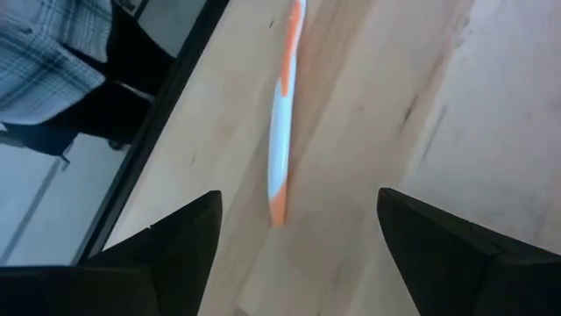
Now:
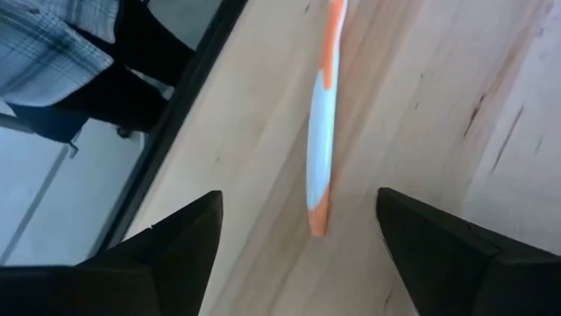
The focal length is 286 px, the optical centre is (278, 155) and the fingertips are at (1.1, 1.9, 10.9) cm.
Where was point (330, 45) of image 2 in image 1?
[288, 56]
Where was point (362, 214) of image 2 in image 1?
[317, 205]
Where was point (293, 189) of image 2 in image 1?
[257, 184]
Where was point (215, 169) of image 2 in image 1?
[191, 170]
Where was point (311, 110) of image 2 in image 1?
[272, 114]
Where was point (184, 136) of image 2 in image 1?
[164, 139]
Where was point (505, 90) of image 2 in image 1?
[433, 91]
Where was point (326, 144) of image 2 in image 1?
[283, 145]
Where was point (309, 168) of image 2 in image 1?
[270, 166]
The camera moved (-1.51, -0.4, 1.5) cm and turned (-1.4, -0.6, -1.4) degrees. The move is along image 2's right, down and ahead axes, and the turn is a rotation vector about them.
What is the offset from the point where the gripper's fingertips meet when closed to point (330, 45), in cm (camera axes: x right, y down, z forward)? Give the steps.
In image 1: (288, 56)
Lens distortion: small
Without the rotation = (288, 56) rotated by (1.4, 0.6, 1.4) degrees = (294, 48)
Parallax in x = 294 - 330 = -36 px
Pixels from centre = 294 - 278 = 16 px
Depth = (focal length · move right - pixels from centre · move ahead) / parallax = (286 · (-1.51) - 16 · 1.5) / (-36) = (-431.86 - 24) / (-36) = -455.86 / (-36) = 12.7 cm
Right of the camera = (x - centre x) · depth / focal length = (330 - 278) · 12.7 / 286 = 2.3 cm
Down from the camera = (y - centre y) · depth / focal length = (45 - 155) · 12.7 / 286 = -4.9 cm
From the fingertips = (right, down, depth) - fingertips = (2.3, -4.9, 12.7) - (1.1, 1.9, 10.9) = (1.2, -6.8, 1.8) cm
Between the fingers? no
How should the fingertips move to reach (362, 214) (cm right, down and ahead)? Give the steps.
In image 1: (317, 205)
Lens distortion: small
Without the rotation = (317, 205) rotated by (1.4, 0.6, 1.4) degrees = (319, 199)
Parallax in x = 319 - 362 = -43 px
Pixels from centre = 319 - 278 = 41 px
Depth = (focal length · move right - pixels from centre · move ahead) / parallax = (286 · (-1.51) - 41 · 1.5) / (-43) = (-431.86 - 61.5) / (-43) = -493.36 / (-43) = 11.5 cm
Right of the camera = (x - centre x) · depth / focal length = (362 - 278) · 11.5 / 286 = 3.4 cm
Down from the camera = (y - centre y) · depth / focal length = (214 - 155) · 11.5 / 286 = 2.4 cm
From the fingertips = (right, down, depth) - fingertips = (3.4, 2.4, 11.5) - (1.1, 1.9, 10.9) = (2.3, 0.5, 0.6) cm
Between the fingers? maybe
